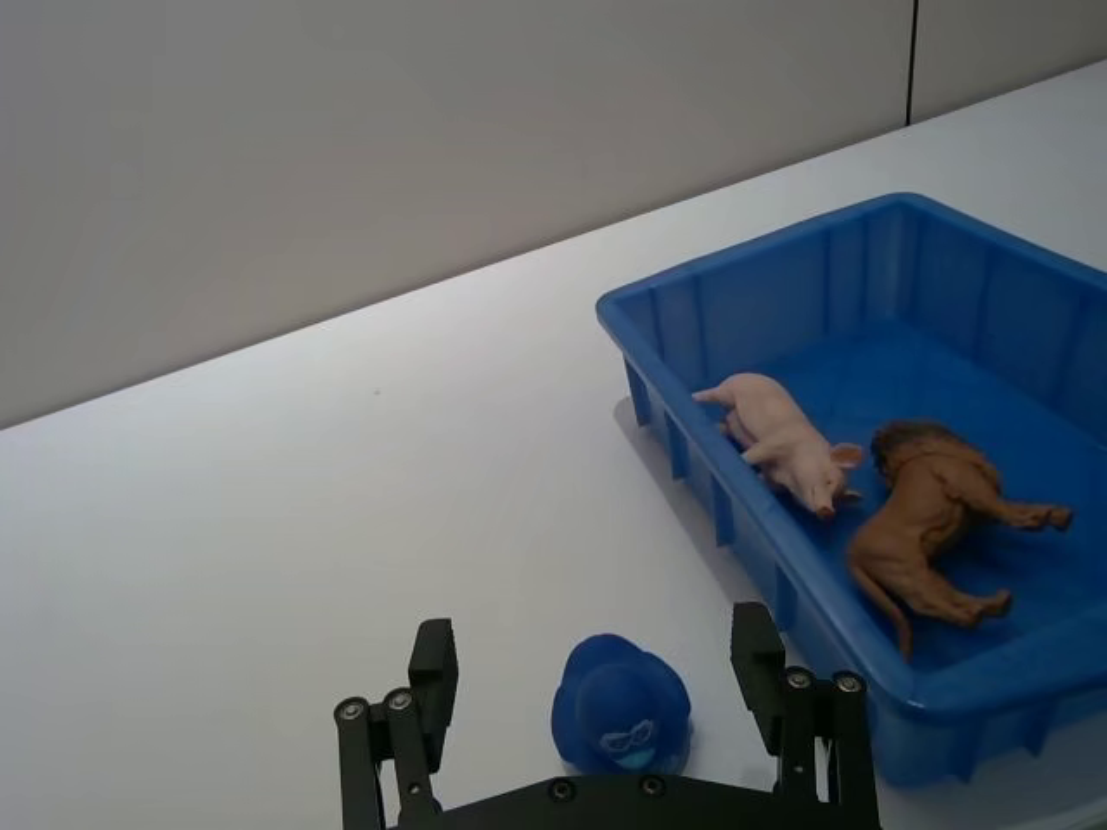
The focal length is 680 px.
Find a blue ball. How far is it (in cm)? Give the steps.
Location: (621, 702)
Edges: (554, 703), (689, 703)
Size in the image = 689 - 554 = 135 px
Physical size ≈ 4.3 cm
Distance = focal length · physical size / size in the image = 680 · 4.3 / 135 = 21.7 cm
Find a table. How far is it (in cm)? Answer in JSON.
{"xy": [262, 502], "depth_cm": 36.1}
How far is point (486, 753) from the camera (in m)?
0.243
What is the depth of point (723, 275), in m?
0.328
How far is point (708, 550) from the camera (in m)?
0.288
